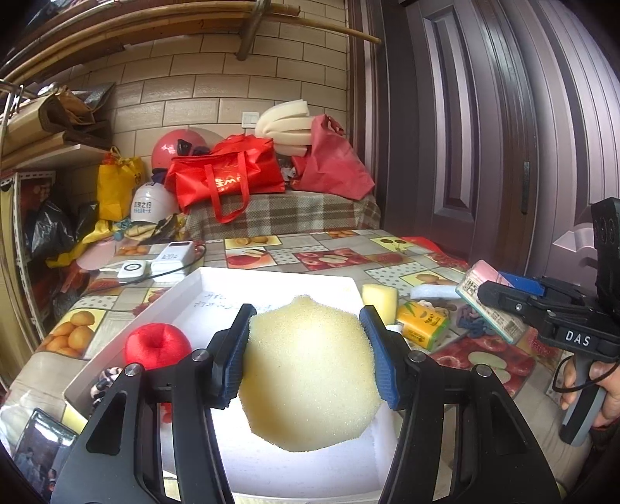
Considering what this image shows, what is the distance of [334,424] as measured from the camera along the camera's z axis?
0.078 m

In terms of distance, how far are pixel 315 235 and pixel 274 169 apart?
0.936 ft

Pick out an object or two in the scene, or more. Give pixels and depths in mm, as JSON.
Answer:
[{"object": "round yellow sponge", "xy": [310, 376], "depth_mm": 84}, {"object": "white tray", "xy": [279, 277], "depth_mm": 350}, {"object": "red plush apple", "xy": [157, 345], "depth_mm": 166}, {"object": "small yellow sponge block", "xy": [380, 299], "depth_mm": 271}, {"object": "yellow tissue pack", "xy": [424, 326], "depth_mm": 257}]

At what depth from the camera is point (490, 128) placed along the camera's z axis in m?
0.556

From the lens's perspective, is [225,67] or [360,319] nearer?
[360,319]

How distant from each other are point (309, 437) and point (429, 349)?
226mm

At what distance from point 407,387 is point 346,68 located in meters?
1.501

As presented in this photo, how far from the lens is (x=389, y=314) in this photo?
26.7 cm

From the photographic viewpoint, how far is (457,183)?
0.762 m

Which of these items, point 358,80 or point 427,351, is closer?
point 427,351

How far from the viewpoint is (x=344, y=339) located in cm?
9.3

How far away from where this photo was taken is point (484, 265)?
0.163m

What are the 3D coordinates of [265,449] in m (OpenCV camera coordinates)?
(-0.030, 0.143, 0.128)

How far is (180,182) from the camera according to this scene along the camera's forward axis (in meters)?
0.681

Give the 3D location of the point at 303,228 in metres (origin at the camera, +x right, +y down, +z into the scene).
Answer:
(-0.010, -0.091, 0.860)

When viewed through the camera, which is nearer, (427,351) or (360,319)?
(360,319)

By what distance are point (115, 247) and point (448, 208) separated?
1244 millimetres

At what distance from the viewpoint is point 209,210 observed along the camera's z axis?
29.05 inches
